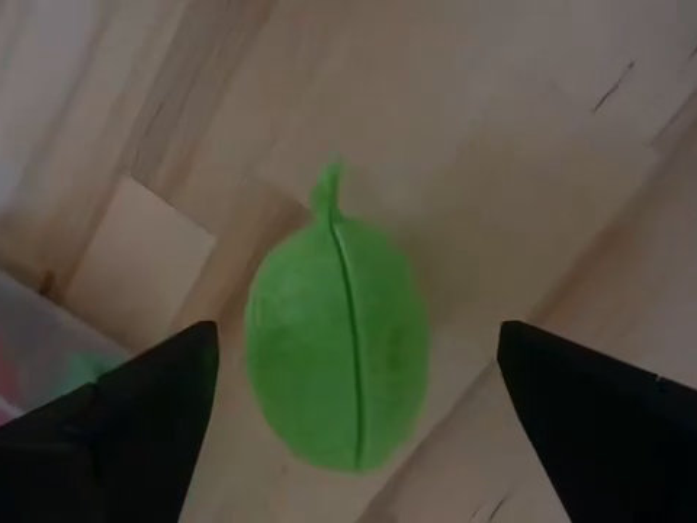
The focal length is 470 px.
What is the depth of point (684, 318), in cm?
12.6
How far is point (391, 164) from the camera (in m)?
0.137
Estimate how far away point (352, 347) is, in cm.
11.6
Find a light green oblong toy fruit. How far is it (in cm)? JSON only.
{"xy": [339, 356], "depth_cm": 11.7}
